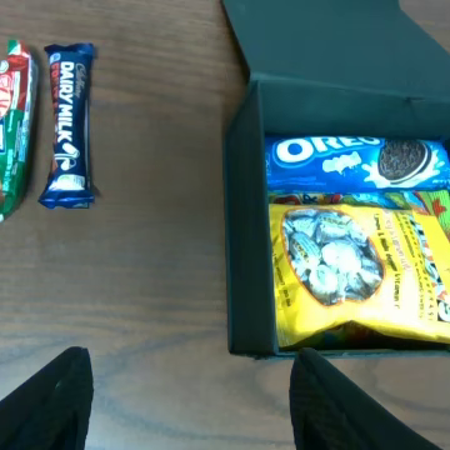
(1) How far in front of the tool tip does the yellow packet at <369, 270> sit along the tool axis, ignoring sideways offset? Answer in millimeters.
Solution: 162 mm forward.
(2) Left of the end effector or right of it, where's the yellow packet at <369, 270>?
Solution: Right, I think.
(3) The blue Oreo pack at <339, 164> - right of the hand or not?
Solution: Yes
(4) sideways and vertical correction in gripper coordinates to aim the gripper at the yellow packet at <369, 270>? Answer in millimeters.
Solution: The sideways and vertical offset from the gripper's axis to the yellow packet at <369, 270> is 123 mm right and 75 mm down.
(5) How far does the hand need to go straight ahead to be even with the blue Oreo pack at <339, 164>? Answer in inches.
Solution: 9.1 in from the fingertips.
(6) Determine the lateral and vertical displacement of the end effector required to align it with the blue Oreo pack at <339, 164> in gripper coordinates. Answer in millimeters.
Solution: Move the gripper 117 mm right and 22 mm down.
